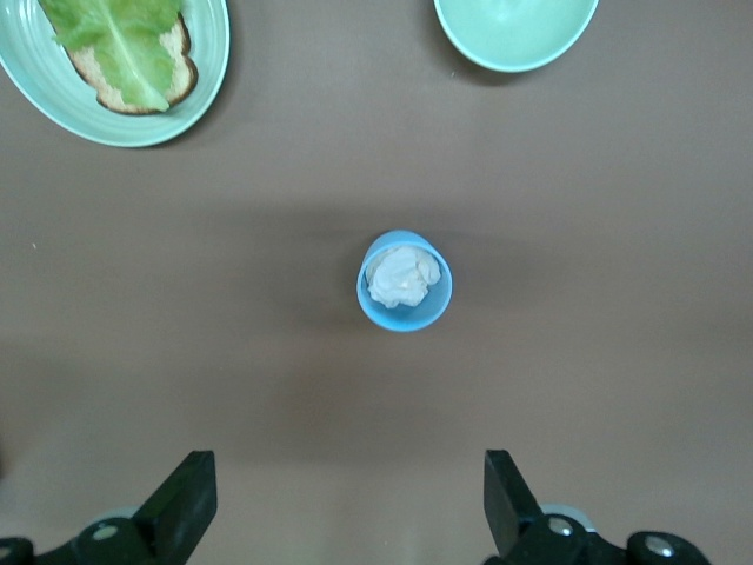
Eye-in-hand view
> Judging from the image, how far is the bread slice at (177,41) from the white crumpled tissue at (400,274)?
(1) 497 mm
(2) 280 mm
(2)
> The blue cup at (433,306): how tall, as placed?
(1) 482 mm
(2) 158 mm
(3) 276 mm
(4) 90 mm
(4)
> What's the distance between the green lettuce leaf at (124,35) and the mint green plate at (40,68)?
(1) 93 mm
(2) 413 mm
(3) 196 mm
(1)
